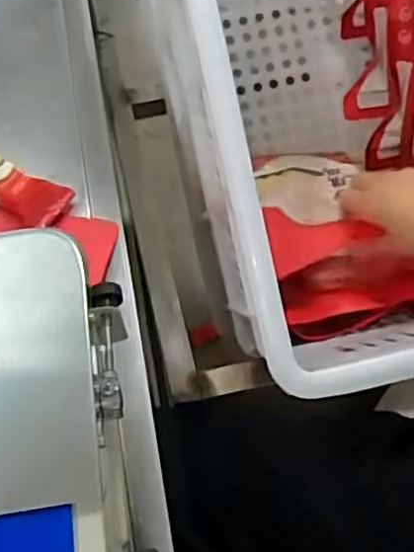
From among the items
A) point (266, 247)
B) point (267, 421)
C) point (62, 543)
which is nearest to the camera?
point (62, 543)

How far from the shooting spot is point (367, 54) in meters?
0.851

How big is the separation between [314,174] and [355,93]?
0.179m

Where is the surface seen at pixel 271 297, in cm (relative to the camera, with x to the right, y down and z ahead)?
(4.5, 1.5, 45.6)

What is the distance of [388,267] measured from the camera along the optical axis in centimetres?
63.5

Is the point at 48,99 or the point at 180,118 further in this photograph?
the point at 180,118

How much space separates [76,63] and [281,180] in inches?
9.71

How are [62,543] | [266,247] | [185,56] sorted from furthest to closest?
1. [185,56]
2. [266,247]
3. [62,543]

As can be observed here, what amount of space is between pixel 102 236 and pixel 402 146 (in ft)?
1.453

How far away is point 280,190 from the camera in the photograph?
0.694 metres

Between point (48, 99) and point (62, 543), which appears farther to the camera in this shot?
point (48, 99)

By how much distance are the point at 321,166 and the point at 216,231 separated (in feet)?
0.541

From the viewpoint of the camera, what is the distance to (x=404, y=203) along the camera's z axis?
0.574 m

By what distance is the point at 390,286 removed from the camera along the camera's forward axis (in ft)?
2.014

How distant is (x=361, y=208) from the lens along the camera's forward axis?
606 millimetres

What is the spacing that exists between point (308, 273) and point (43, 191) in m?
0.263

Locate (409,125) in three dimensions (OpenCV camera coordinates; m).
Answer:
(0.241, -0.179, 0.787)

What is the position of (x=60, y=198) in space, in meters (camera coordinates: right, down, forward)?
(-0.124, -0.065, 0.547)

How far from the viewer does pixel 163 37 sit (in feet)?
2.494

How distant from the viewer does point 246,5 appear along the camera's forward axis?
32.64 inches

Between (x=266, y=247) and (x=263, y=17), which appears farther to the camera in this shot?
(x=263, y=17)

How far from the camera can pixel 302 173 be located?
72.9cm

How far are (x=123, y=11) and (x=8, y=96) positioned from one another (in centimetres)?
90.4
